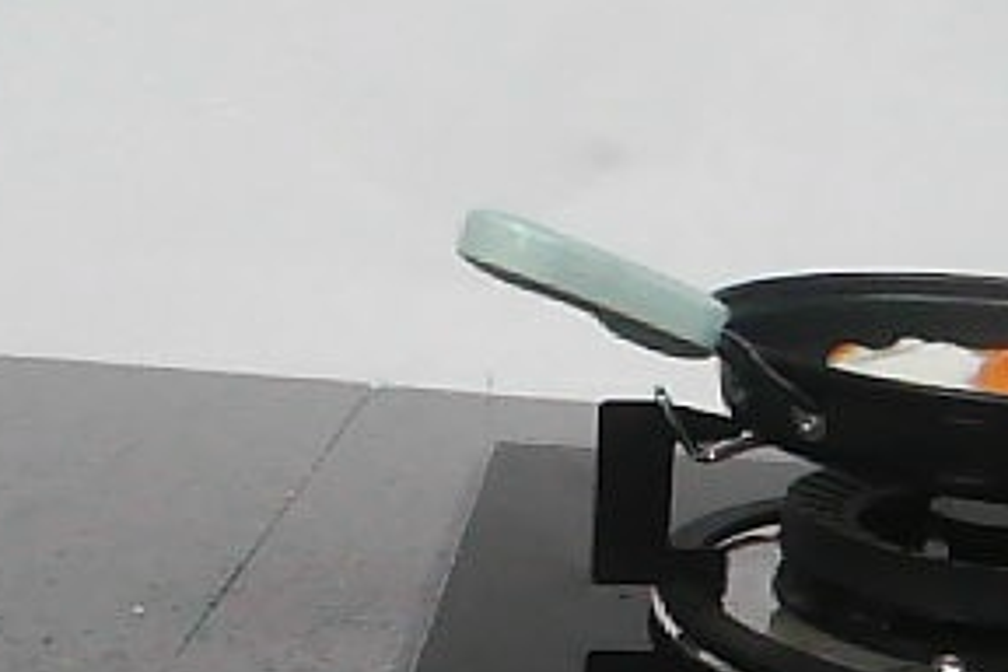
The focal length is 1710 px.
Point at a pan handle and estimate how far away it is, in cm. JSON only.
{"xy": [575, 264], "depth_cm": 35.1}
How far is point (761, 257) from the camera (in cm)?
70.6
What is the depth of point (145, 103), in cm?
68.2
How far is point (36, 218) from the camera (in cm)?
69.7
